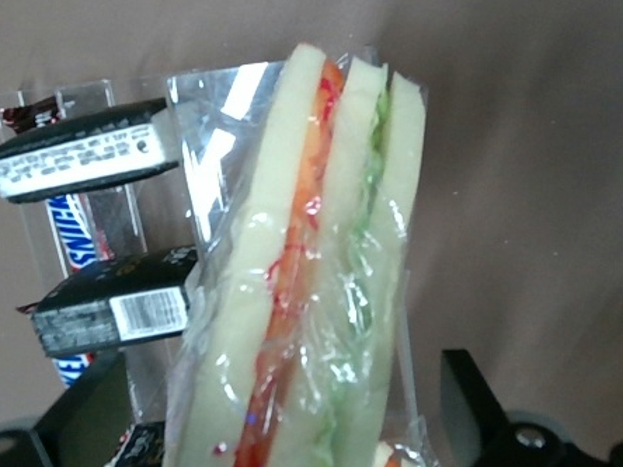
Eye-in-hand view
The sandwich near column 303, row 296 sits 2.5 cm from the gripper's fingertips.
